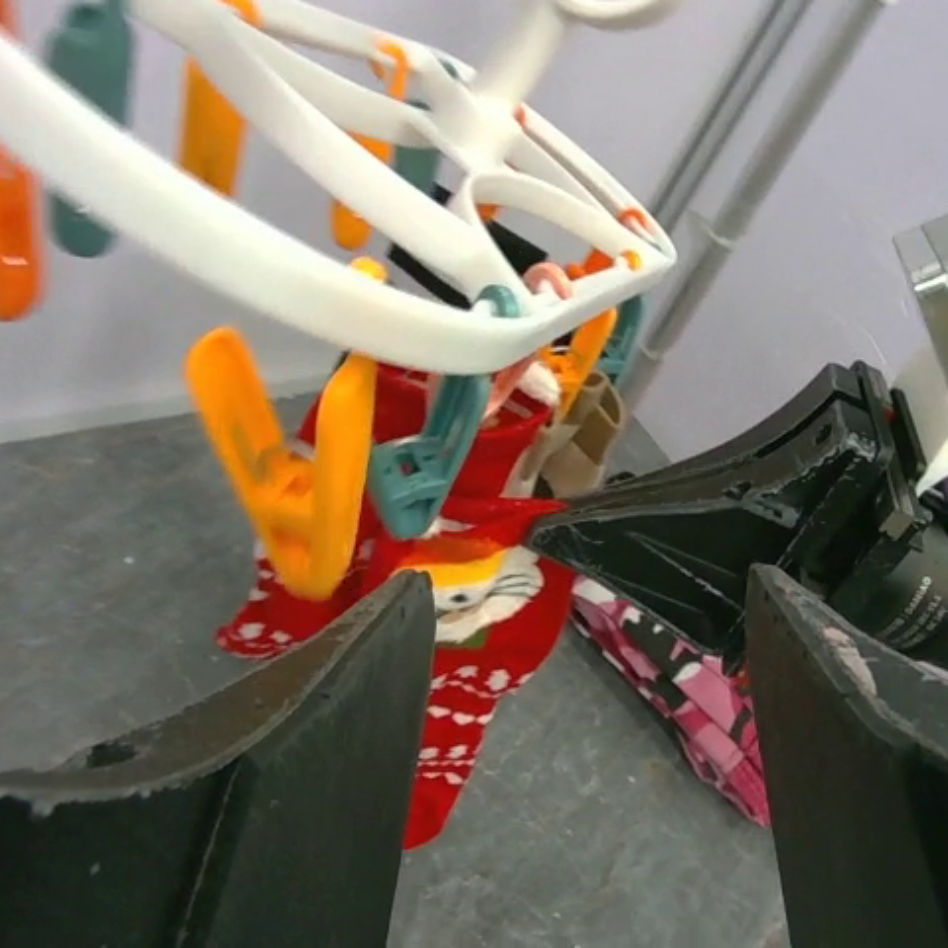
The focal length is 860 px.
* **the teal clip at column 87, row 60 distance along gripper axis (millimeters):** 129
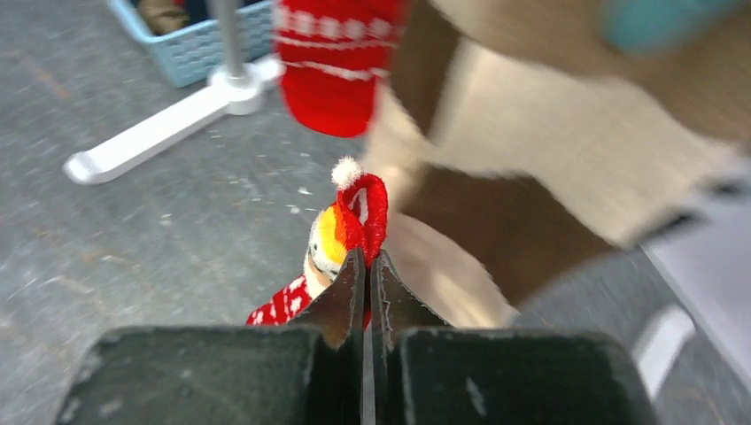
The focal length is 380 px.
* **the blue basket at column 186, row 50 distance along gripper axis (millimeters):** 299
